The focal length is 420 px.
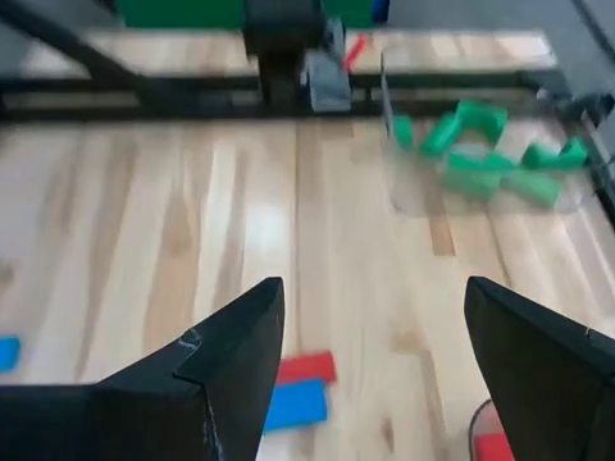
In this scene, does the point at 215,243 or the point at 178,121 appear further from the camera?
the point at 178,121

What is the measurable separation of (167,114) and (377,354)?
38.1cm

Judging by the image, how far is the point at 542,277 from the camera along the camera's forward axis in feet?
1.334

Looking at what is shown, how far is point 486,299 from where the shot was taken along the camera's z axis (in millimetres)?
91

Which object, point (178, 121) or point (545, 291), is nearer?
point (545, 291)

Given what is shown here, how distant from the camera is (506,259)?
419 mm

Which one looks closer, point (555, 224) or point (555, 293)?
point (555, 293)

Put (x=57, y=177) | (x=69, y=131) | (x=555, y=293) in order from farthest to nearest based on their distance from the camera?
(x=69, y=131) → (x=57, y=177) → (x=555, y=293)

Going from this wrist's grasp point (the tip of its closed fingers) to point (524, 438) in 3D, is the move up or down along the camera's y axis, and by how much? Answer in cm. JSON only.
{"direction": "down", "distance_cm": 2.3}

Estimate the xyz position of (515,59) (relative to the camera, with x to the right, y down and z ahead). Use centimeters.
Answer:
(31.0, -25.4, 58.7)

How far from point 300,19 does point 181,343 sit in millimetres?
421

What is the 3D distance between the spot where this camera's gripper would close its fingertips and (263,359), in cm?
3.8

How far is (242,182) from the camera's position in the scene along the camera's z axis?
0.484 meters

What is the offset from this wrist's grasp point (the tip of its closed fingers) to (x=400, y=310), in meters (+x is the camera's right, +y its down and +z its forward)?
(0.070, 0.059, 0.286)

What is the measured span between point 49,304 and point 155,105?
0.253 meters

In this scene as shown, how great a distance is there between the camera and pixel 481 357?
9.5cm

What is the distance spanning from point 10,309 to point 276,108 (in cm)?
34.9

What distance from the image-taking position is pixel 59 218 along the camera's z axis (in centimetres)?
46.5

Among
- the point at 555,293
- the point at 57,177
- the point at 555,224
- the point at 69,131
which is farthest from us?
the point at 69,131

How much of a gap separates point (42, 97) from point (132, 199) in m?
0.207

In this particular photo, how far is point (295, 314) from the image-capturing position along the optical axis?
39.7 centimetres

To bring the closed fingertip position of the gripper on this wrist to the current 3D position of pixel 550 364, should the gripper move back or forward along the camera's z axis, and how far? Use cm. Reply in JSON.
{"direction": "back", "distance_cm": 3.9}

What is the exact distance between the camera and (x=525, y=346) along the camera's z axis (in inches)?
3.00

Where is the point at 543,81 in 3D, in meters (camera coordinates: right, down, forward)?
(0.321, -0.202, 0.532)

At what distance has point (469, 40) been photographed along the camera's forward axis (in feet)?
2.019

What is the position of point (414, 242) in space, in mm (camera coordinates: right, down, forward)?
(114, 13, 434)

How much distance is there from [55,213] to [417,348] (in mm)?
400
